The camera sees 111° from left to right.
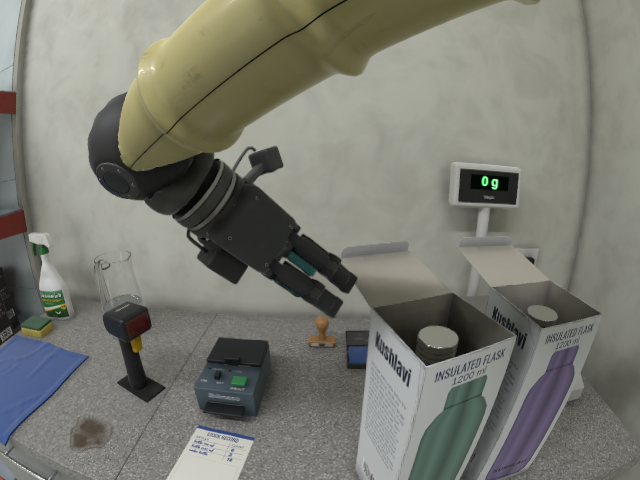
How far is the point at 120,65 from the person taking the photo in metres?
0.70

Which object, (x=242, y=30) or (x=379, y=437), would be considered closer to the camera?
(x=242, y=30)

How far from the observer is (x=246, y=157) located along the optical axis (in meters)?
0.76

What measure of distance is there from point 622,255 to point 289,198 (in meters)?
0.87

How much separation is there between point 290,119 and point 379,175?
247mm

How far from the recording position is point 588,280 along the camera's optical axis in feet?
2.36

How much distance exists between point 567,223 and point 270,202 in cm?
90.3

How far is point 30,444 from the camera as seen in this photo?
346 millimetres

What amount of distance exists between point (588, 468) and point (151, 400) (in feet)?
2.62

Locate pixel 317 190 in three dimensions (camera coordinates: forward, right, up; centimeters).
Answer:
(77.7, -0.6, 11.7)

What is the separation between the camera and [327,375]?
0.64 m

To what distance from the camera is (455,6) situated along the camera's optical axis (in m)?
0.10

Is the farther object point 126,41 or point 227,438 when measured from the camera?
point 126,41

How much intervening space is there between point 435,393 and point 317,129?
2.070ft

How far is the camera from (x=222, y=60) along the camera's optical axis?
127 millimetres

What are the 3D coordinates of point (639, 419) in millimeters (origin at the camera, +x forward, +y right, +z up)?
(428, 750, -421)

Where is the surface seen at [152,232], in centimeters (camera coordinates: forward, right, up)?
(82.8, -46.0, 2.1)

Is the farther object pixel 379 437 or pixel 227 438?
pixel 227 438

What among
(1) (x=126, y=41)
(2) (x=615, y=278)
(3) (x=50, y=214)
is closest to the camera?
(2) (x=615, y=278)

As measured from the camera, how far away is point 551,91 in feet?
2.18

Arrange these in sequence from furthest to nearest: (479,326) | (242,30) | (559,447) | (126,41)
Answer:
(126,41)
(559,447)
(479,326)
(242,30)

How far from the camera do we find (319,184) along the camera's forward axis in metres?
0.77

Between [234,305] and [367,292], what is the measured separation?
1.995 ft
